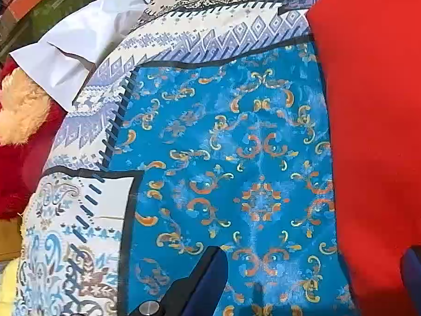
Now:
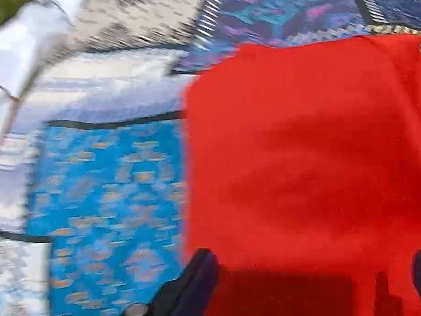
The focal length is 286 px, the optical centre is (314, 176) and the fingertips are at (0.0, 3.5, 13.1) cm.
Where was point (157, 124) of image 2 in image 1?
[273, 52]
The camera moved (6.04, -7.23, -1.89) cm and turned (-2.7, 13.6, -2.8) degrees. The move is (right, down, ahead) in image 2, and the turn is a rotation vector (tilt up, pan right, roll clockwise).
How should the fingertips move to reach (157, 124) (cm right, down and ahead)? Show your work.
Match in image 1: (273, 52)
Lens distortion: noticeable, but triangulation still works here
With the camera's turn undone = (273, 52) rotated by (2.7, -13.6, 2.8) degrees = (205, 23)
Shift in y = 23 − 124 = -101 px
Pixels from centre = 23 − 176 = -153 px
Depth = (focal length × move down − pixels from centre × move ahead) ÷ shift = (286 × (-7.23) − (-153) × (-1.89)) ÷ (-101) = (-2067.78 − 289.17) ÷ (-101) = -2356.95 ÷ (-101) = 23.3 cm
Right of the camera ≈ -14.5 cm
Down from the camera ≈ -4.9 cm
Offset = (right, down, depth) − fingertips = (-14.5, -4.9, 23.3) − (0.0, 3.5, 13.1) = (-14.5, -8.4, 10.2) cm
Between the fingers? no
